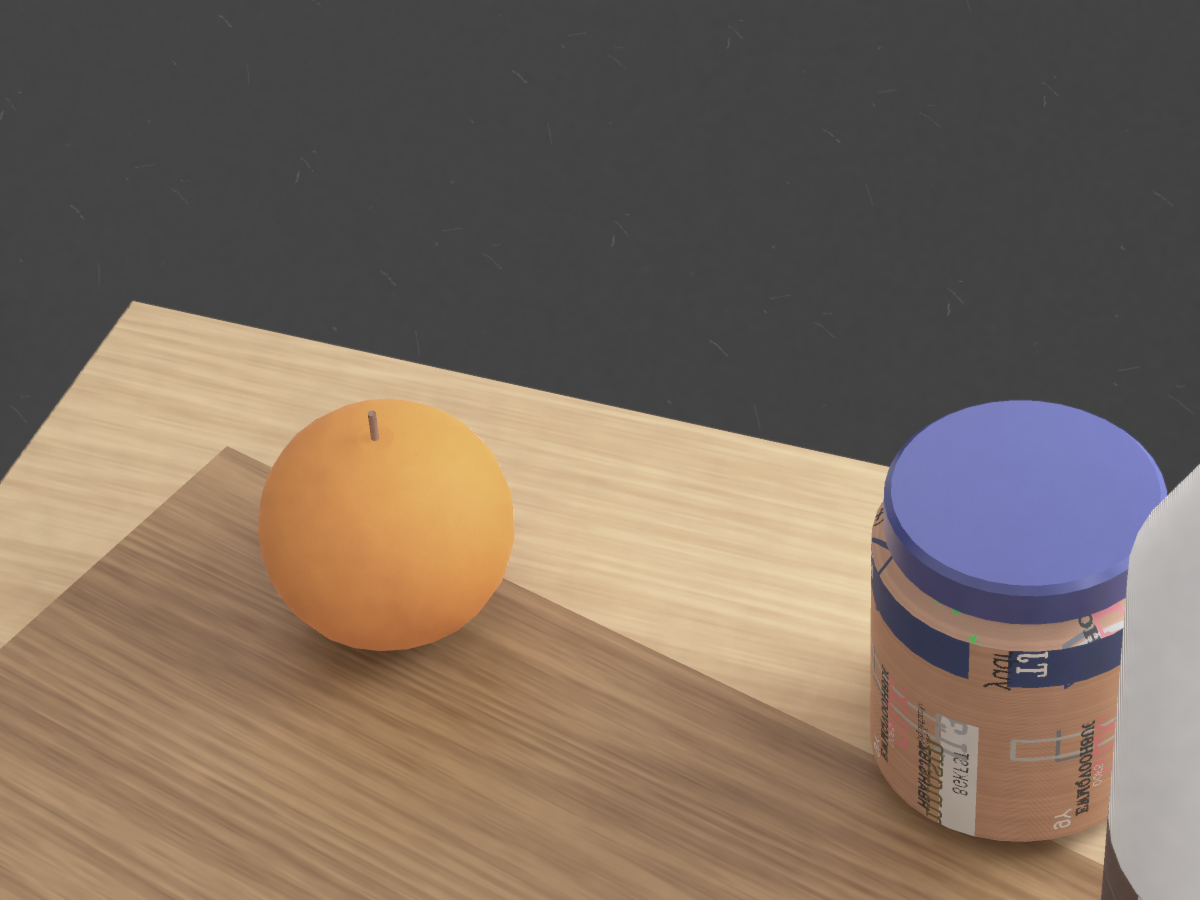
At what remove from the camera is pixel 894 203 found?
8.490 ft

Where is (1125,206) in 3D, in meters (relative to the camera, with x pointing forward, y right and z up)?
(2.570, 0.410, 0.190)

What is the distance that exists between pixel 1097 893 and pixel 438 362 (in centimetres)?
157.0

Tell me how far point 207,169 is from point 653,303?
1.329 ft

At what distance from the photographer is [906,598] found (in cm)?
91.1

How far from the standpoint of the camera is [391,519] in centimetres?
97.8

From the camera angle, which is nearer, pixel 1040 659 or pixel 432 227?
pixel 1040 659

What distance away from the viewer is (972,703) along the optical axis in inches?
36.02

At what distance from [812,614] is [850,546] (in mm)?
32

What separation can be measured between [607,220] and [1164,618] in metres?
1.92

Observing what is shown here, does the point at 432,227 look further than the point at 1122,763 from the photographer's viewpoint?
Yes

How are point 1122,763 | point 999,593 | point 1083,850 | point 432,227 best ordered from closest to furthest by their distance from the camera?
point 1122,763, point 999,593, point 1083,850, point 432,227

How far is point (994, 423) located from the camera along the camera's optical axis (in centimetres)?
93.4

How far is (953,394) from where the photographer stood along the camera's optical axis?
242.2 centimetres

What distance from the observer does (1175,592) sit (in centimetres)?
68.9

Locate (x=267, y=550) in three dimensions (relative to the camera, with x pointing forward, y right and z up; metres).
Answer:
(1.000, -0.101, -0.030)

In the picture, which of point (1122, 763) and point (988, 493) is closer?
point (1122, 763)

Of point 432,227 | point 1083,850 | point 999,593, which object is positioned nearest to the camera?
point 999,593

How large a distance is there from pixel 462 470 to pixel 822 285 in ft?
5.08

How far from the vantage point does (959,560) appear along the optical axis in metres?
0.89

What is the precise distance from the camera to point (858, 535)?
105.4 centimetres

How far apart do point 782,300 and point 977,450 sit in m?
1.59

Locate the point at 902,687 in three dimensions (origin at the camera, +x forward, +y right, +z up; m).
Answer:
(0.933, 0.086, -0.067)
